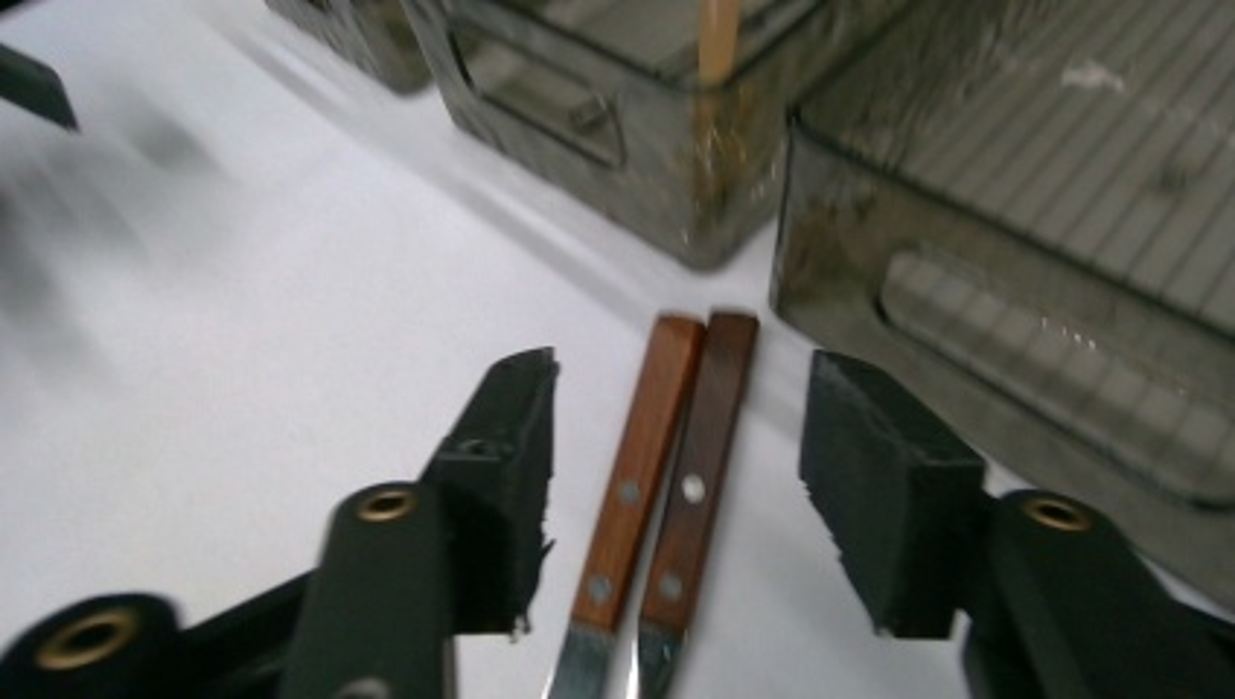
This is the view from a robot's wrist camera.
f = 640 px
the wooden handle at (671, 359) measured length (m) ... 0.092
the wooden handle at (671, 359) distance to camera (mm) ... 193
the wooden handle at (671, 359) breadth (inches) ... 0.5
